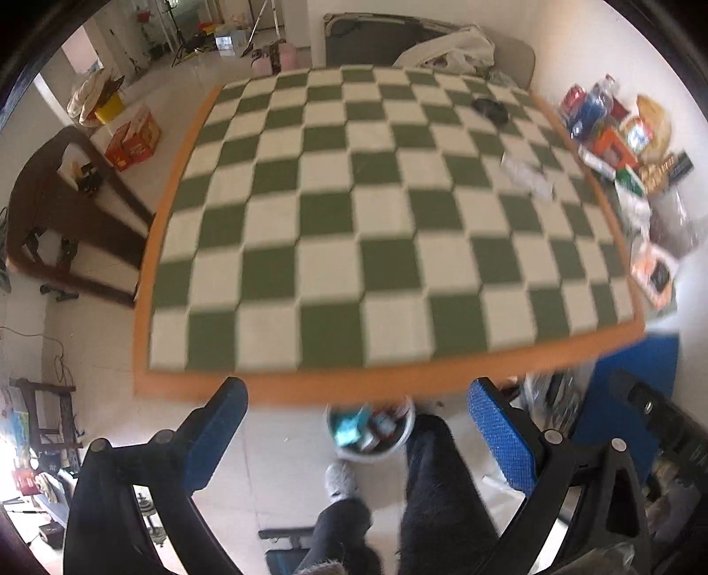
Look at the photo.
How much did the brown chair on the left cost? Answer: Can't tell from the photo.
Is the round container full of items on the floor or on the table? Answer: Floor
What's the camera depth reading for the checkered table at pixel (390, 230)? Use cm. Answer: 34.4 cm.
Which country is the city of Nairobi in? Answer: Kenya
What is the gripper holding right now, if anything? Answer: The gripper isn't holding anything.
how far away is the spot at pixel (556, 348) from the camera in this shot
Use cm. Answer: 30.5 cm.
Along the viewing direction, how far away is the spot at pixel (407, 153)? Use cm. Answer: 39.1 cm.
